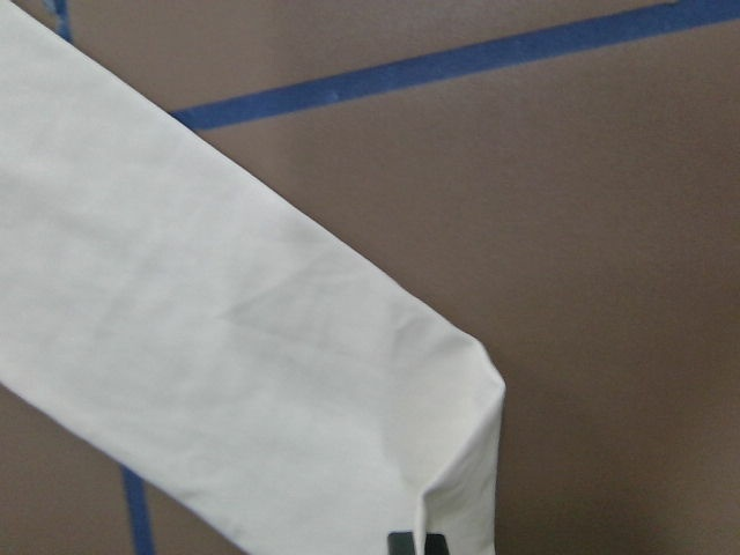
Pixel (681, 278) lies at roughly 18 centimeters from the camera.
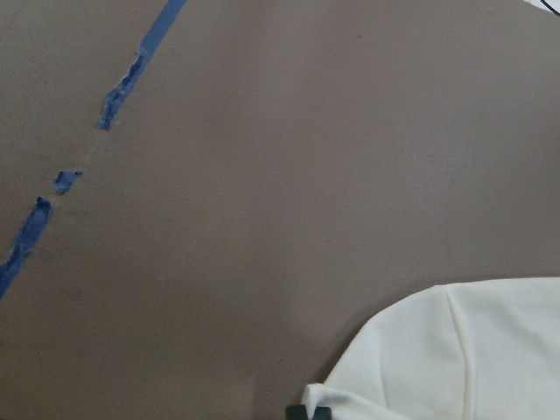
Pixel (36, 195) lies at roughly 20 centimeters from the camera.
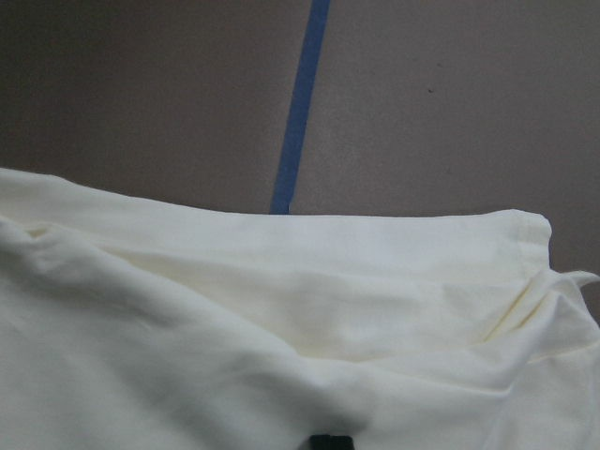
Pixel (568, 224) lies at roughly 26 centimeters from the camera.
